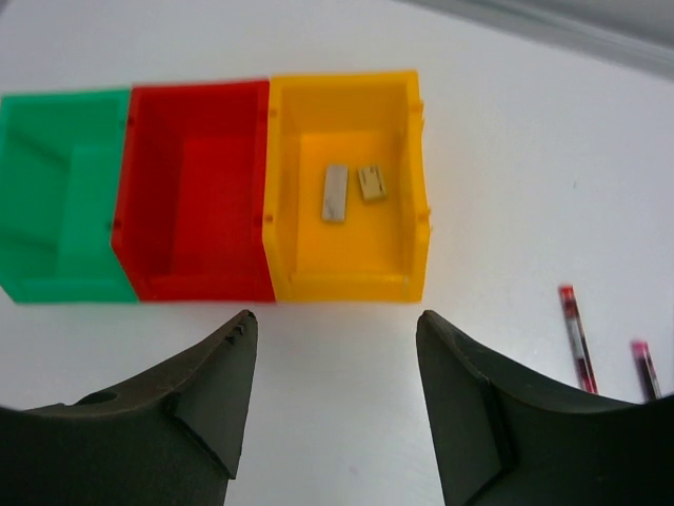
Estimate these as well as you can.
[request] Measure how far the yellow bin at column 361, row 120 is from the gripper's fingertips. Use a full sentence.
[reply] From the fingertips, the distance to the yellow bin at column 361, row 120 comes to 26.9 centimeters.
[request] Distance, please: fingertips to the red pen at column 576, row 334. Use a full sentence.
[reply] From the end effector fingertips to the red pen at column 576, row 334 it is 27.0 centimeters.
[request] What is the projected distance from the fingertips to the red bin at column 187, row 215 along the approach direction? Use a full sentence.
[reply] Only counting the approach direction, the red bin at column 187, row 215 is forward of the fingertip plane by 20.9 centimeters.
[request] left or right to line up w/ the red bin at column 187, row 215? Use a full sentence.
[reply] For alignment with the red bin at column 187, row 215, the direction of travel is left.
